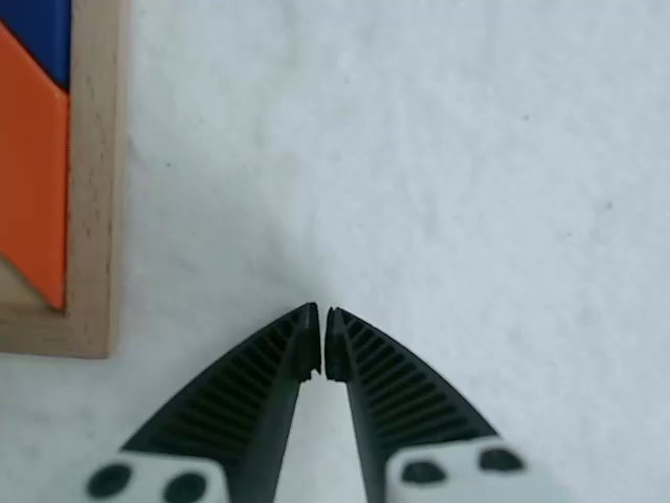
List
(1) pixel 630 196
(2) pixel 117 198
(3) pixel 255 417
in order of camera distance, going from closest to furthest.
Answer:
(3) pixel 255 417 < (2) pixel 117 198 < (1) pixel 630 196

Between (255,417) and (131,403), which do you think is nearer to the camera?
(255,417)

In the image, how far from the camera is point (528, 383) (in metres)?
0.140

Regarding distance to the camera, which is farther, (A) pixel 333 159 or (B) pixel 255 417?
(A) pixel 333 159

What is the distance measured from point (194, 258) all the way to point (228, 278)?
1.0cm

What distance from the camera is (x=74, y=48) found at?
0.104 meters

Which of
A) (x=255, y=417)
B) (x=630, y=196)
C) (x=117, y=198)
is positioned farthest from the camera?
(x=630, y=196)

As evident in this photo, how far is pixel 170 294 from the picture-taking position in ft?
0.409

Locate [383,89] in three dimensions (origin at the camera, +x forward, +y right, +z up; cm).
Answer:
(12.2, 0.9, 4.2)

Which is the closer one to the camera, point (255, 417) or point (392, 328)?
point (255, 417)

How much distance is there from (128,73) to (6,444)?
0.339 ft

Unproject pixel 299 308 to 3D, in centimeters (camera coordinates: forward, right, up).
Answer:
(12.3, -1.2, -1.5)

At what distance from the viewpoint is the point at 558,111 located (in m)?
0.128

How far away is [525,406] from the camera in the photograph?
14.1 centimetres

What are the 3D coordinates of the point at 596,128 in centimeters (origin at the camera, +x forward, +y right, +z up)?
(13.0, 6.8, 3.4)

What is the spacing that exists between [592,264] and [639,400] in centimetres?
4.7

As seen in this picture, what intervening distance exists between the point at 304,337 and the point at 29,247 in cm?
6.6

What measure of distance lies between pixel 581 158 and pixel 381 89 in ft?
0.193

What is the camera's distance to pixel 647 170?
13.3 centimetres

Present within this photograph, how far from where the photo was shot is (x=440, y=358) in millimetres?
136

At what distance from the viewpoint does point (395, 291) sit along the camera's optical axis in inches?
5.17

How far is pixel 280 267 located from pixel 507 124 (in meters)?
0.072

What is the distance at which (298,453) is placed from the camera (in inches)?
5.35
